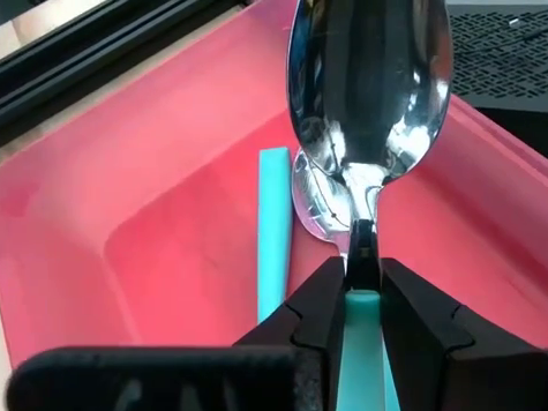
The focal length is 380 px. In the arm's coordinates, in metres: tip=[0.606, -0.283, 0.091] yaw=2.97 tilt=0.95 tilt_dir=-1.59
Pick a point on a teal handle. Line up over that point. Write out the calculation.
Teal handle: pixel (361, 346)
Going straight down, the gripper lands at: (363, 273)
Error right in the image ≈ -0.002 m
Error up in the image ≈ -0.021 m
Image right, in the arm's axes = (cos(yaw), sin(yaw)) = (cos(2.97), sin(2.97)) = (-0.985, 0.171)
Image up, in the arm's axes = (-sin(yaw), cos(yaw)) = (-0.171, -0.985)
Move = error right * image right + error up * image up = -0.002 * (-0.985, 0.171) + (-0.021) * (-0.171, -0.985) = (0.006, 0.020) m
Goal = tip + move = (0.606, -0.283) + (0.006, 0.020) = (0.612, -0.263) m
Distance to move = sqrt(0.006^2 + 0.020^2) = 0.021 m
Lined up to begin with (within 0.02 m)? 0.021 >= 0.02, so no
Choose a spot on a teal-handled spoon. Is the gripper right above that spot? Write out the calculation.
Teal-handled spoon: pixel (366, 80)
Going straight down, the gripper lands at: (363, 273)
Error right in the image ≈ 0.007 m
Error up in the image ≈ 0.042 m
Image right, in the arm's axes = (cos(yaw), sin(yaw)) = (cos(2.97), sin(2.97)) = (-0.985, 0.171)
Image up, in the arm's axes = (-sin(yaw), cos(yaw)) = (-0.171, -0.985)
Move = error right * image right + error up * image up = 0.007 * (-0.985, 0.171) + 0.042 * (-0.171, -0.985) = (-0.014, -0.040) m
Goal = tip + move = (0.606, -0.283) + (-0.014, -0.040) = (0.592, -0.323) m
Distance to move = sqrt((-0.014)^2 + (-0.040)^2) = 0.042 m
Lined up (within 0.02 m)? 0.042 >= 0.02, so no
